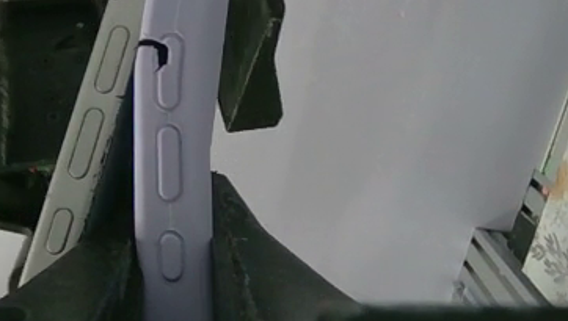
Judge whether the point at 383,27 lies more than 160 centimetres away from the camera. no
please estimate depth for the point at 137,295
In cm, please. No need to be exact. 9 centimetres or so.
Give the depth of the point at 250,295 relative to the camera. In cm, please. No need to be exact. That's 8 centimetres.
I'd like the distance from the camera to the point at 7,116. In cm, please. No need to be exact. 22 centimetres or so.
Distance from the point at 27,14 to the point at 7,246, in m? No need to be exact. roughly 0.55 metres
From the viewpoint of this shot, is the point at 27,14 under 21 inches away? yes
